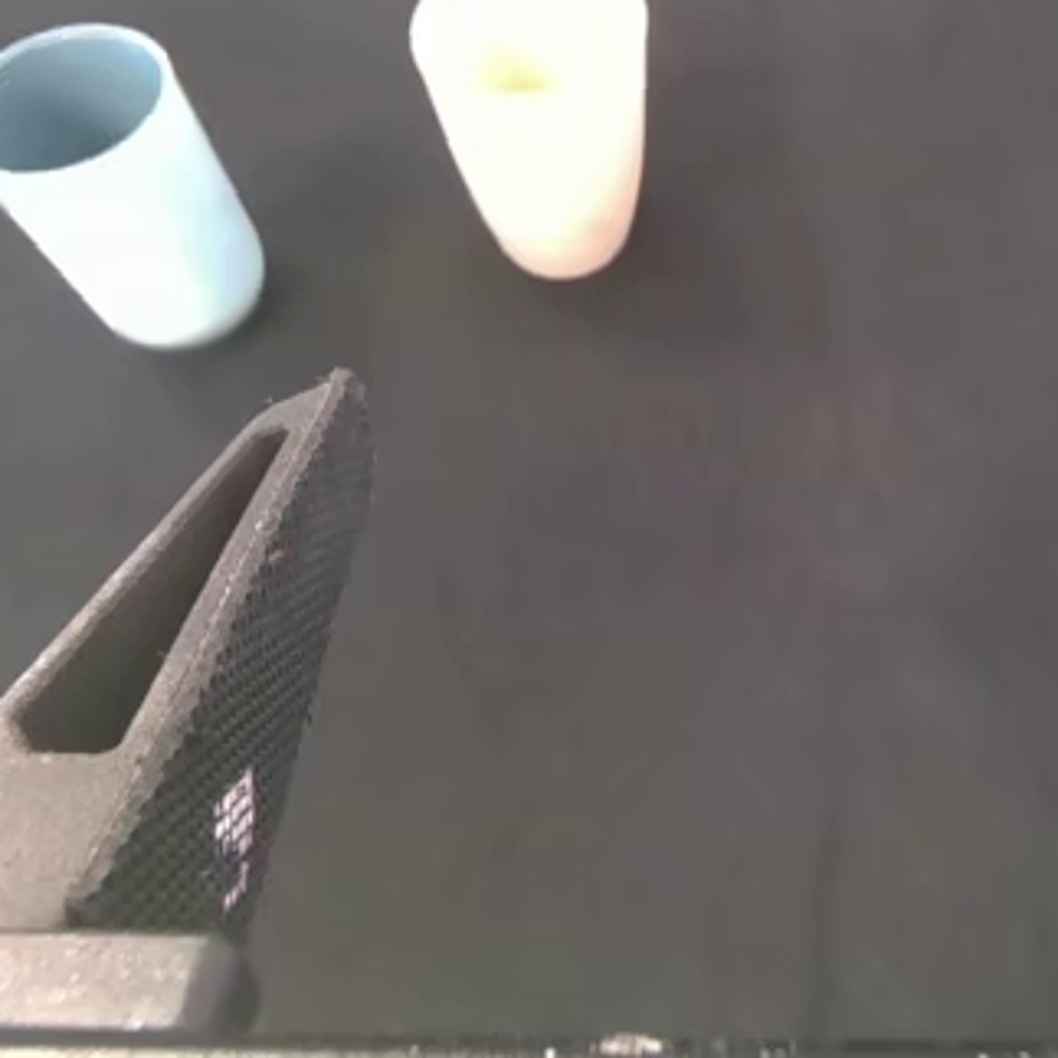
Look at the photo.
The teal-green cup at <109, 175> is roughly 2.8 inches across.
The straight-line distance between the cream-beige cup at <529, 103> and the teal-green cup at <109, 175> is 5.3 inches.
